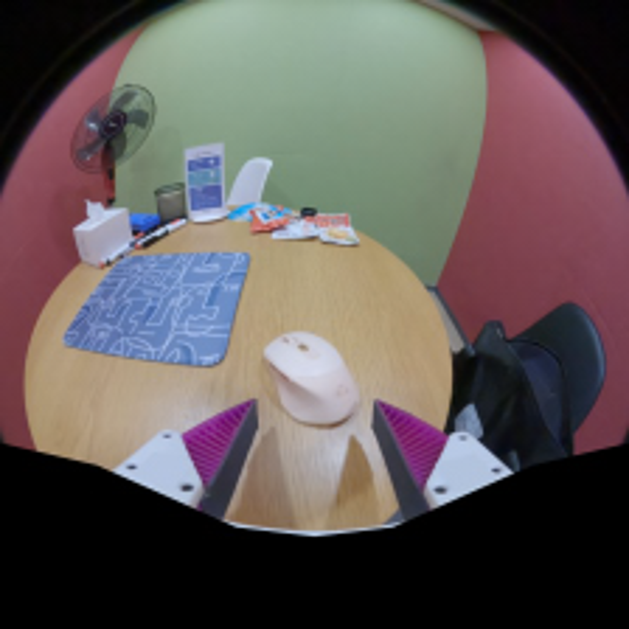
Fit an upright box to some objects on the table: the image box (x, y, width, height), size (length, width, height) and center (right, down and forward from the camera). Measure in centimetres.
1. pink computer mouse: [264, 331, 95, 93]; [9.7, 6.2, 4.1]; [-0.5, 6.2, 22.8] cm

